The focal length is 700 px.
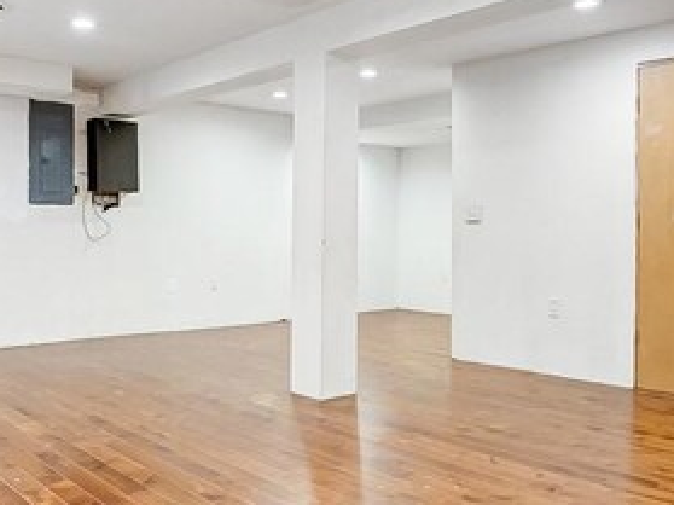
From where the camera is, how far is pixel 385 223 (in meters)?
9.59

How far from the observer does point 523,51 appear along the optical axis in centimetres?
530

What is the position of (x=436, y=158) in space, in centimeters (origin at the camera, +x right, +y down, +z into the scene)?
(132, -127, 928)

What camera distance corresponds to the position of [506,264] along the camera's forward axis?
5.49 meters

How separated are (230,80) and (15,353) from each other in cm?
299

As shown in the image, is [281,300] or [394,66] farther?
[281,300]

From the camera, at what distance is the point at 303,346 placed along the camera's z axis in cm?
453

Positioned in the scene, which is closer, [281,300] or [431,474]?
[431,474]

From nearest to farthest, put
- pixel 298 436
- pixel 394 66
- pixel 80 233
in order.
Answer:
pixel 298 436 < pixel 394 66 < pixel 80 233

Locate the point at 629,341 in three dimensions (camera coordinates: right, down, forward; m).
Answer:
(1.99, 0.60, 4.82)

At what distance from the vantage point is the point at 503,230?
550 centimetres

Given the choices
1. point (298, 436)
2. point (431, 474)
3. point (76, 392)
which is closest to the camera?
point (431, 474)

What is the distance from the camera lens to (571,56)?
5068 mm

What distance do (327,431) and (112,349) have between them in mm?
3168

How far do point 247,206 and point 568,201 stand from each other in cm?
401

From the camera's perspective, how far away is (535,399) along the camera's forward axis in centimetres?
446

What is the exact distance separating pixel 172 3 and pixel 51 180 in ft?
9.72

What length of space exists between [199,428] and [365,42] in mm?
2381

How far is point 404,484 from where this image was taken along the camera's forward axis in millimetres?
2996

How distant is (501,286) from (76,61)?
13.0 feet

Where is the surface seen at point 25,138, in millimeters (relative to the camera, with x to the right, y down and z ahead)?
(-2866, -1055, 6387)

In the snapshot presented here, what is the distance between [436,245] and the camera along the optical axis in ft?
30.3

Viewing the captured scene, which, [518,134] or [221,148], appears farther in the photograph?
[221,148]
